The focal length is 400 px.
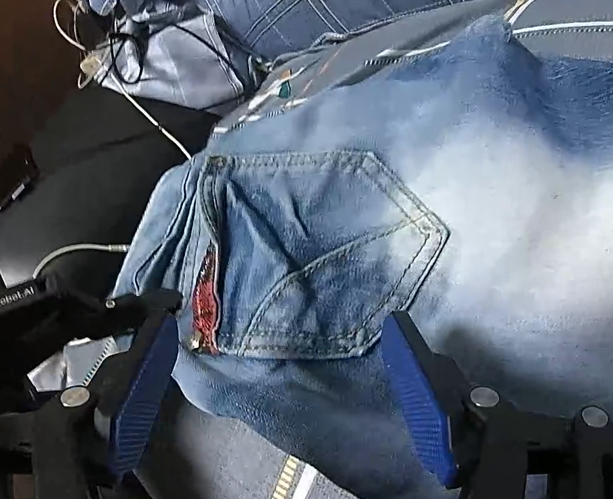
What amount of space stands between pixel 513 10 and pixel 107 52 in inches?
21.37

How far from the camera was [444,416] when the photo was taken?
79 millimetres

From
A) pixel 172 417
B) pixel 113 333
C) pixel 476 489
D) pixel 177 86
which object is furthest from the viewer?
pixel 177 86

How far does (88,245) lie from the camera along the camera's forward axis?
38.8cm

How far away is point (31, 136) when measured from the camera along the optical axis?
1.765ft

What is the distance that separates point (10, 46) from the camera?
1.601ft

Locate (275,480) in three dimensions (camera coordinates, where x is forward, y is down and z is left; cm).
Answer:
(17.9, 11.6, 1.4)

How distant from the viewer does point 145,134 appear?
44.3cm

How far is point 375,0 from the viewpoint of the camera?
0.385m

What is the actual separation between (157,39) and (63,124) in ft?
0.602

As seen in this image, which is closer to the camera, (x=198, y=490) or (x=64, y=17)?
(x=198, y=490)

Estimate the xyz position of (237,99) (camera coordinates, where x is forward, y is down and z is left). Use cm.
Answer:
(48.8, -19.2, 8.8)

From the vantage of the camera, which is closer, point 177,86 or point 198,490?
point 198,490

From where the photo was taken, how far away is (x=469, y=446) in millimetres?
72

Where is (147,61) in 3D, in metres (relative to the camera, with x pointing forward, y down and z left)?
(0.464, -0.247, 0.211)

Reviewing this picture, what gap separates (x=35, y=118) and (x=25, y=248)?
0.285m

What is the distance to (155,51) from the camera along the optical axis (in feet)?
1.529

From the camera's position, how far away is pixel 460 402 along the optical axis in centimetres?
8.2

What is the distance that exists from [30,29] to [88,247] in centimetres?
46.8

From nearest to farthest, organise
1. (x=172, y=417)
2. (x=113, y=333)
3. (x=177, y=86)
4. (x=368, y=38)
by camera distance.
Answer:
1. (x=113, y=333)
2. (x=172, y=417)
3. (x=368, y=38)
4. (x=177, y=86)

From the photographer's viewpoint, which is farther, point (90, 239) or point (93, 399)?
point (90, 239)

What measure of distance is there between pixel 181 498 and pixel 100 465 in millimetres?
182

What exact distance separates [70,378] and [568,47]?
444 millimetres
